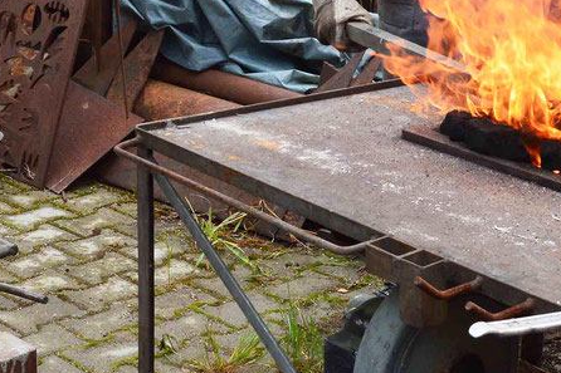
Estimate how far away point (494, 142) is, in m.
2.787
